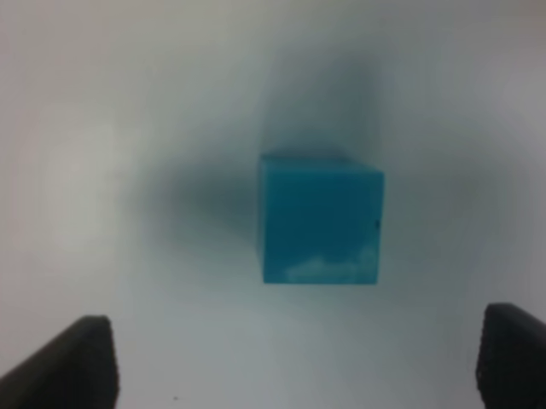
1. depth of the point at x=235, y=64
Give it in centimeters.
Roughly 19.2 centimeters.
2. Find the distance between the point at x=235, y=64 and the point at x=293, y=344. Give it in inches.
Estimated: 4.5 inches.
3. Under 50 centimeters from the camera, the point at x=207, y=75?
yep
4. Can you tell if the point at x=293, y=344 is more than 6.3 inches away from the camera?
yep
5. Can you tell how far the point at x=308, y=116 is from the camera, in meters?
Estimated at 0.198 meters.
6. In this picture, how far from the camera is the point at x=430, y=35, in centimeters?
Roughly 19.6 centimeters from the viewpoint.
